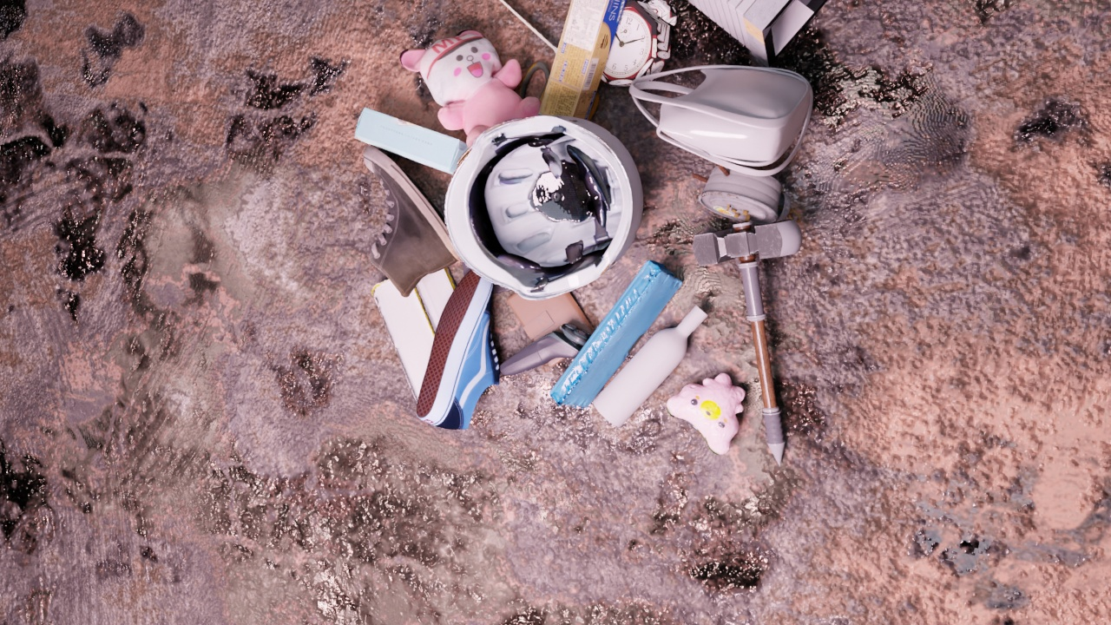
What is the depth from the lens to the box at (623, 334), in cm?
108.6
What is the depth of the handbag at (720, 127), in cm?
102.3
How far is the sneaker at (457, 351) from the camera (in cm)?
115.6
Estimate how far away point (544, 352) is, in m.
1.110
